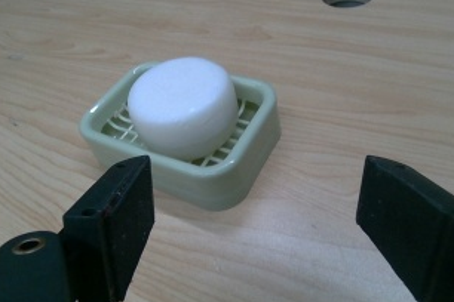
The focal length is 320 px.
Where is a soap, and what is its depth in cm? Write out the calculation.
Location: (183, 105)
Endpoints: (136, 128), (234, 89)
Size in the image = sqrt((234 - 136)**2 + (128 - 89)**2) = 105 px
Physical size ~ 6.1 cm
Depth = focal length * physical size / size in the image = 320 * 6.1 / 105 = 18.6 cm
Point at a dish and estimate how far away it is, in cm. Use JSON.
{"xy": [252, 147], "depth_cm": 18.5}
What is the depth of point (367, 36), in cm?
27.8
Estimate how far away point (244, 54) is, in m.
0.293
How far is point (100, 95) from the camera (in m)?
0.291
